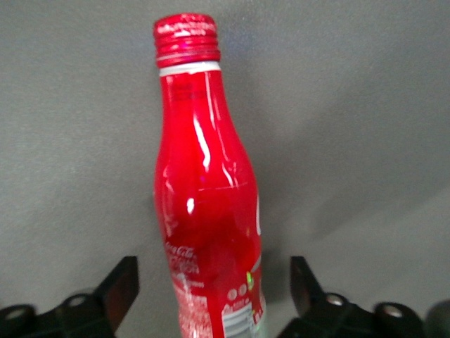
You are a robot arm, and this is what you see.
Q1. Is 12cm more than the distance from the fingertips to the bottle?
A. No
B. Yes
A1. B.

